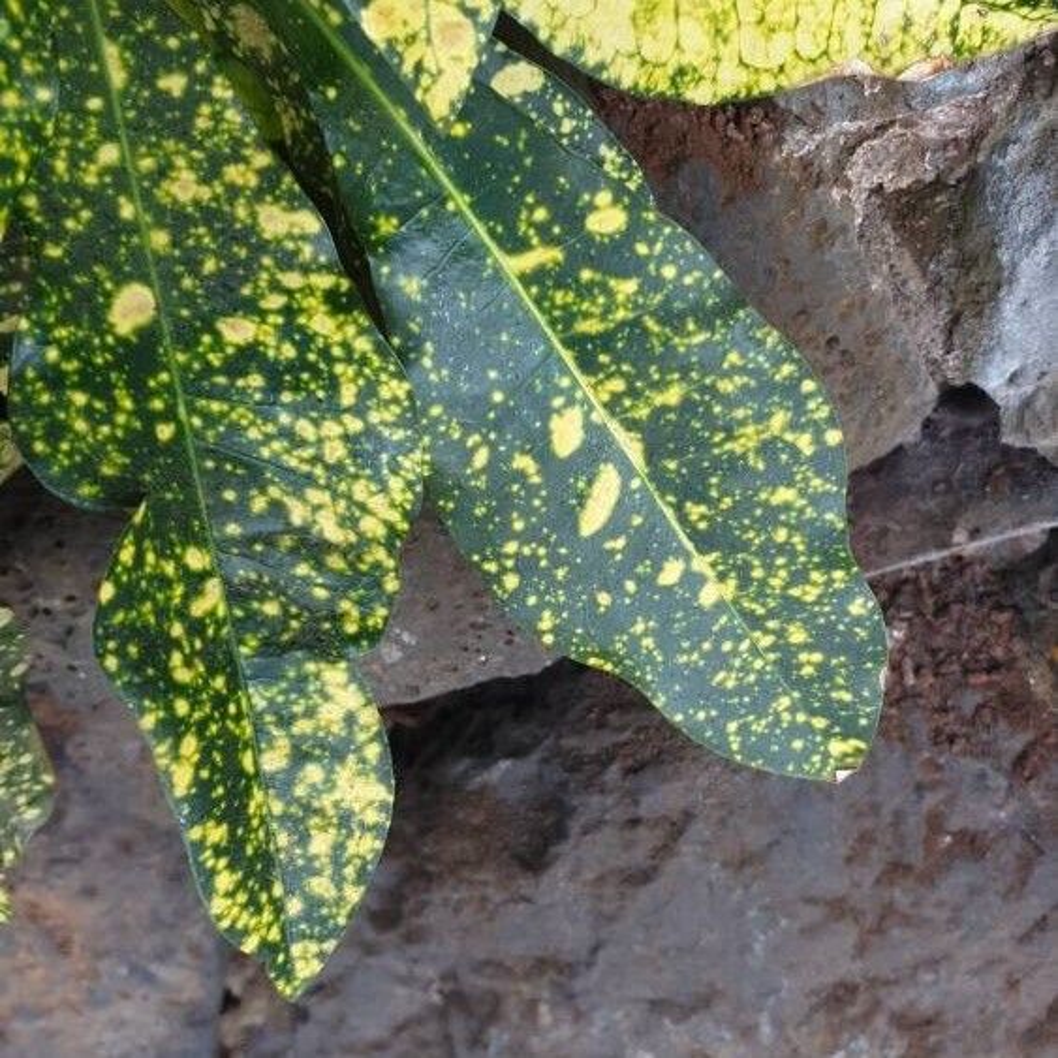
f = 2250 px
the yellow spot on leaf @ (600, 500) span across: 0.006 m.
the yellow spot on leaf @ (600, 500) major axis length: 0.016 m.
